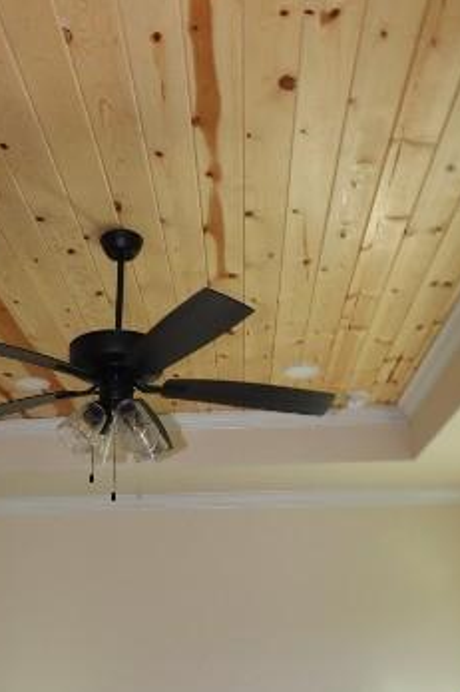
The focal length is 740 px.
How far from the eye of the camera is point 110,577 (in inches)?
161

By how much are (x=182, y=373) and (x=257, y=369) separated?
324mm

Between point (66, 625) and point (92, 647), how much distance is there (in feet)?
0.61

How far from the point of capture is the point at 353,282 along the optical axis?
8.48ft

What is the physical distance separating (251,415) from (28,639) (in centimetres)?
178

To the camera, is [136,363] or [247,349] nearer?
[136,363]

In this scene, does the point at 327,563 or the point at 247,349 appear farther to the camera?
the point at 327,563

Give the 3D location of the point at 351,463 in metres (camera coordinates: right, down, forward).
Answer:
(0.59, 0.58, 3.70)

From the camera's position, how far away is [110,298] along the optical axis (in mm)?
2570

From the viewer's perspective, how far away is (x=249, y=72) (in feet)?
5.48

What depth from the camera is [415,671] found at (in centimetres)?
386

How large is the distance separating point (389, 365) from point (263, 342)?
2.12 ft

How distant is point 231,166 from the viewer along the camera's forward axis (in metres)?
1.96

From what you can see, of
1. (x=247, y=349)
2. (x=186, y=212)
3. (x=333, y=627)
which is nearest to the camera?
(x=186, y=212)

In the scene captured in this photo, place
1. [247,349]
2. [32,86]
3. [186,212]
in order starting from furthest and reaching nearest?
[247,349] → [186,212] → [32,86]

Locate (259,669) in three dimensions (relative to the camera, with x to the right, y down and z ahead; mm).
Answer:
(150, 1701, 3895)

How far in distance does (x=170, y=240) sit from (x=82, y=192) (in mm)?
341

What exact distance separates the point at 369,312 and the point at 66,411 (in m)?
1.55

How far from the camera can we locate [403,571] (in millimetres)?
4038

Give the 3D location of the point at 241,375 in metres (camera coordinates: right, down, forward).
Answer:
(0.04, 0.13, 3.23)

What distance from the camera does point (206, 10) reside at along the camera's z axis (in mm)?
1510

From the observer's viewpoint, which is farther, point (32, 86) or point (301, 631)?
point (301, 631)

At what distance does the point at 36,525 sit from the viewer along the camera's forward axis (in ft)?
13.8
